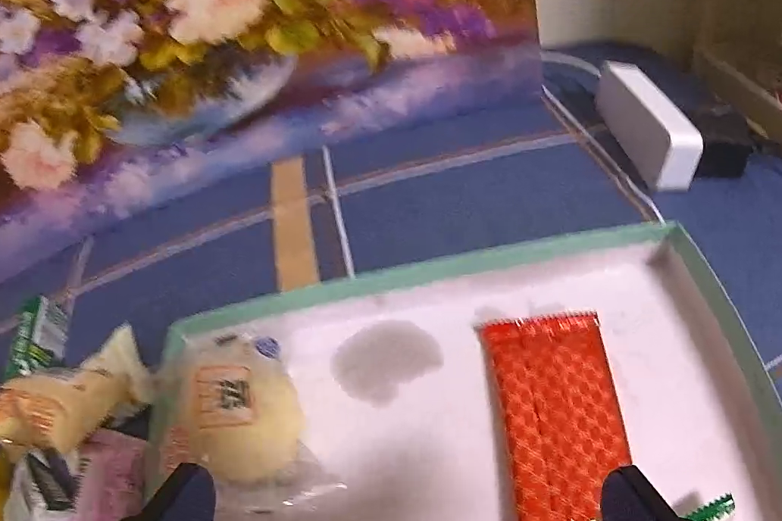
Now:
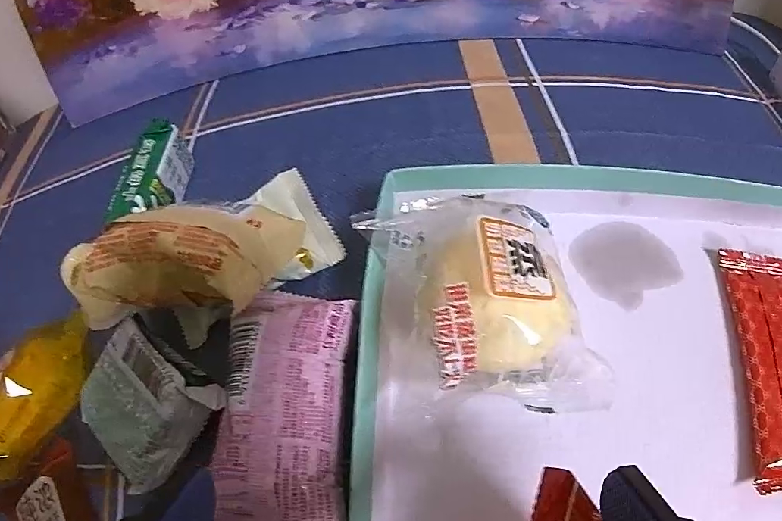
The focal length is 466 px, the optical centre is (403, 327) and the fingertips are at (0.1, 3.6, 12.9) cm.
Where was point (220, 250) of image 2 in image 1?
[51, 413]
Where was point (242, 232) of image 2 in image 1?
[70, 396]
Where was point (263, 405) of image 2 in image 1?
out of view
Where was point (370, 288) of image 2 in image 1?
[154, 428]
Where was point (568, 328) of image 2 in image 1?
[289, 439]
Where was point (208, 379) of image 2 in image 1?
[67, 503]
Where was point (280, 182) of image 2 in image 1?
[118, 338]
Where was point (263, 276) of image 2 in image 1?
[86, 426]
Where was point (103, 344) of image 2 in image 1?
[13, 475]
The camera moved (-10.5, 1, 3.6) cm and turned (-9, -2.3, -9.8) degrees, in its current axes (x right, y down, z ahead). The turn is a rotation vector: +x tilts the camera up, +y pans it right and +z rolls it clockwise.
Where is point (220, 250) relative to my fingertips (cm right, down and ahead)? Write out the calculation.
Same point in image 1: (51, 413)
Lens distortion: too large to triangulate
Depth ~ 15.7 cm
Right of the camera ~ -6.6 cm
Down from the camera ~ -2.8 cm
Offset = (right, down, depth) - fingertips = (-6.6, -2.8, 15.7) - (0.1, 3.6, 12.9) = (-6.7, -6.4, 2.8) cm
Is that point where the fingertips would close? no
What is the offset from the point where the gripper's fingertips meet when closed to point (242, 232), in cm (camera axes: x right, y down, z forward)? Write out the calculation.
Same point in image 1: (70, 396)
Lens distortion: too large to triangulate
Depth ~ 16.7 cm
Right of the camera ~ -6.1 cm
Down from the camera ~ -3.6 cm
Offset = (right, down, depth) - fingertips = (-6.1, -3.6, 16.7) - (0.1, 3.6, 12.9) = (-6.2, -7.2, 3.8) cm
Is that point where the fingertips would close? no
